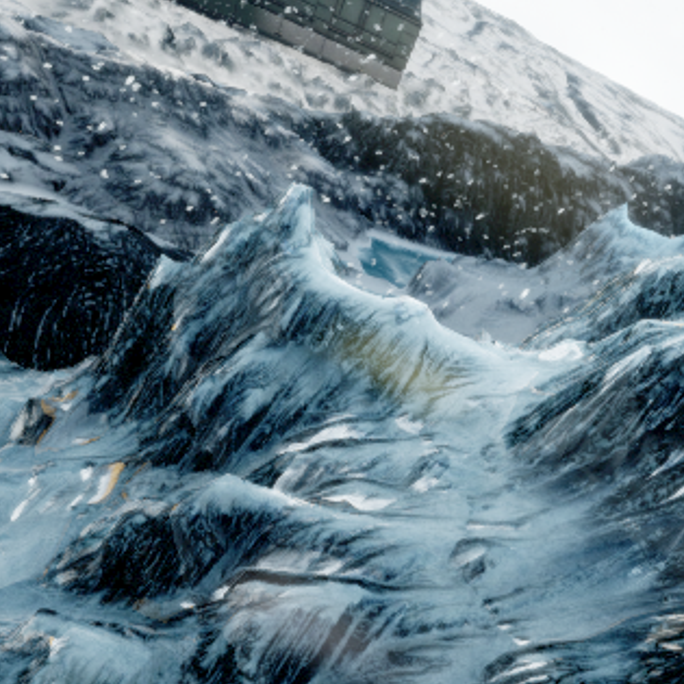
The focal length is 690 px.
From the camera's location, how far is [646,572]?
2322 mm

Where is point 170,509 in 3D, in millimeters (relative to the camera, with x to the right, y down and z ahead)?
(-773, 770, 3085)

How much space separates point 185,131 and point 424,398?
12607 millimetres

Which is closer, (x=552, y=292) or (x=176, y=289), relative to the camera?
(x=176, y=289)

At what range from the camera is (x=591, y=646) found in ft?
6.85

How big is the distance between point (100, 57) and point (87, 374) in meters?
11.8

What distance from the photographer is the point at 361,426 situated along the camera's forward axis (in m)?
3.57

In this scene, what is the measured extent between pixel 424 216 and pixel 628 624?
17.4m

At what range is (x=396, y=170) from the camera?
1954 centimetres

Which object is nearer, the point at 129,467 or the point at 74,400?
the point at 129,467

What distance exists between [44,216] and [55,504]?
5604 mm

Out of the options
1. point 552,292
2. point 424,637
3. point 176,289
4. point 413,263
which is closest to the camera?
point 424,637

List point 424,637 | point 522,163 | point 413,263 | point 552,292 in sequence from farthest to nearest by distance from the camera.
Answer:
1. point 522,163
2. point 413,263
3. point 552,292
4. point 424,637

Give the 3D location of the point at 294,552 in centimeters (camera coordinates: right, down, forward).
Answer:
(-20, 91, 287)

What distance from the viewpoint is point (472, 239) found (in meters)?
19.4

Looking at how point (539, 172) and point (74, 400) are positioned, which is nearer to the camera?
point (74, 400)

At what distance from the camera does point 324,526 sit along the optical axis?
2883 mm

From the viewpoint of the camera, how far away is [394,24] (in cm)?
3090

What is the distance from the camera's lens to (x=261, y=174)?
15.7 m

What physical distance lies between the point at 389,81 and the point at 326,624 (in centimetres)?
3174

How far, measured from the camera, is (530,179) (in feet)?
71.3

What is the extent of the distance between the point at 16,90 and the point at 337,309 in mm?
11248

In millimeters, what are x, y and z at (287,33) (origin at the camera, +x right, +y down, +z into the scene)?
(-2012, -11511, 30063)
